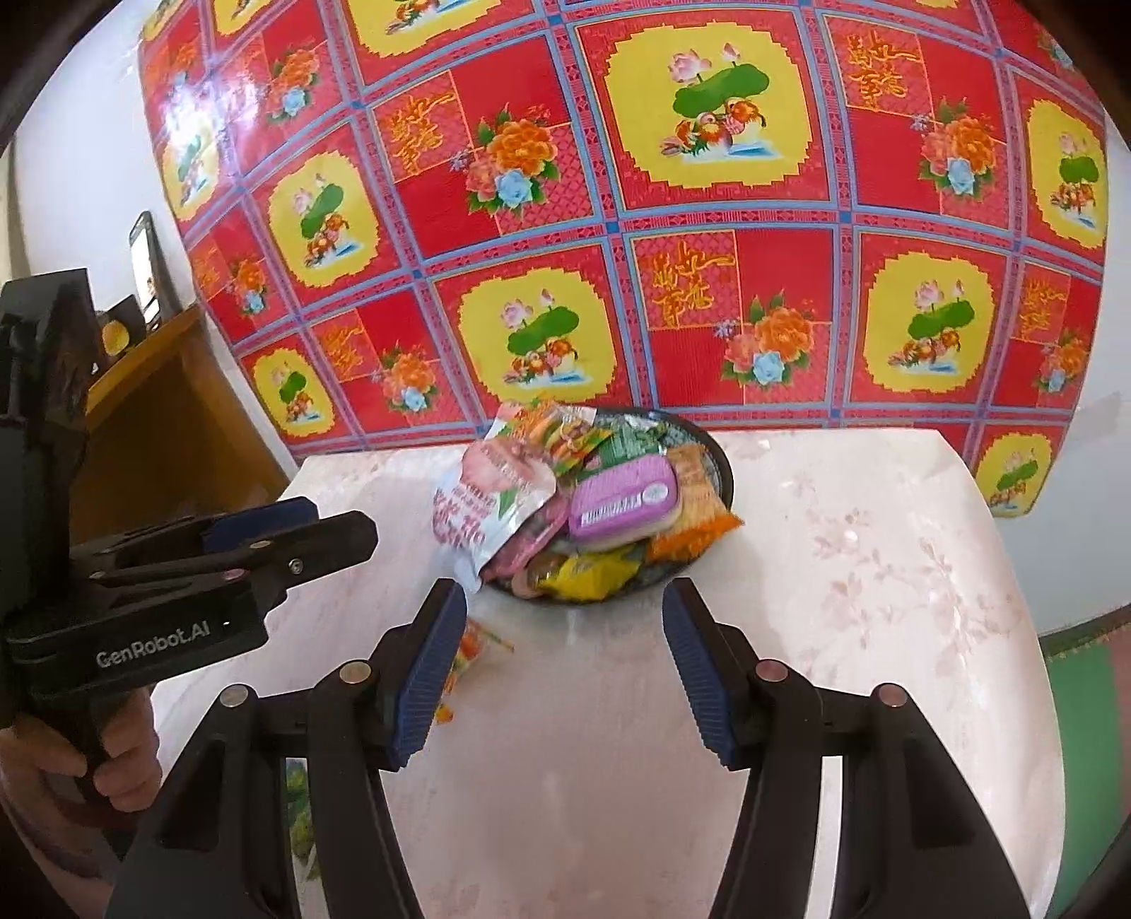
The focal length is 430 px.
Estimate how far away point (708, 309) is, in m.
0.26
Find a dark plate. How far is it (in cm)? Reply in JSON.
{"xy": [721, 460], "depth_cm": 25.6}
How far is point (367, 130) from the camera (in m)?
0.21
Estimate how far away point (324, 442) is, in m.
0.44
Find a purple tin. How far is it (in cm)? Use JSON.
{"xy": [622, 506], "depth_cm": 20.8}
